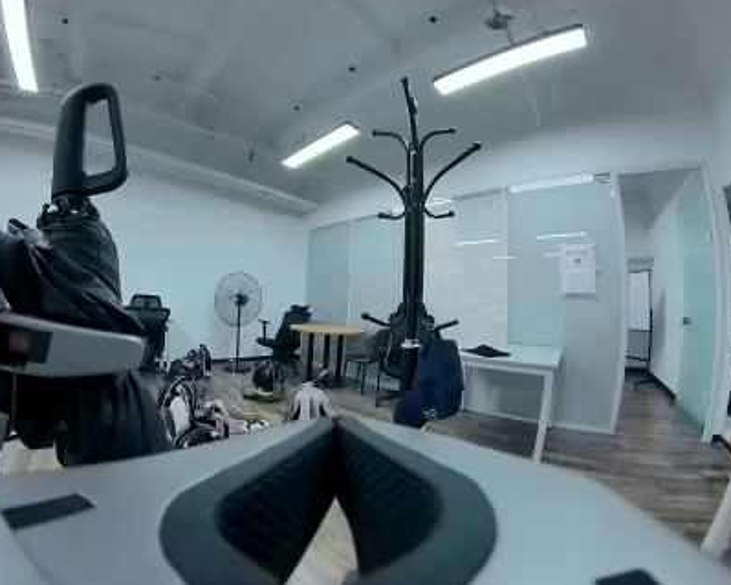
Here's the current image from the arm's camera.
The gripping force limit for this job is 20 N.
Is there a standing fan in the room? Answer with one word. Yes
Which is the more faraway one, the spot at pixel column 572, row 342 or the spot at pixel column 383, row 338? the spot at pixel column 383, row 338
How far off is the coat rack at column 411, row 217 from whoever took this picture? 0.78m
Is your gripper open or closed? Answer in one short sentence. My gripper looks closed, with its fingertips meeting.
Say the depth of the spot at pixel column 578, row 147. 2.34m
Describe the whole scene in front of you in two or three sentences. I'm in an office-like room with a wooden-look floor, pale walls and glass partitions. A black coat stand with a dark blue item hanging low on it stands ahead of me, near a white table, a round wooden-topped table and some dark chairs. There is also a standing fan by the wall, a clutter of equipment on the floor, and a folded black umbrella close by on the left.
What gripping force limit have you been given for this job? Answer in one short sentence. My gripping force limit is 20 N.
Guess how far the spot at pixel column 266, row 364 is from the lens. 2.75m
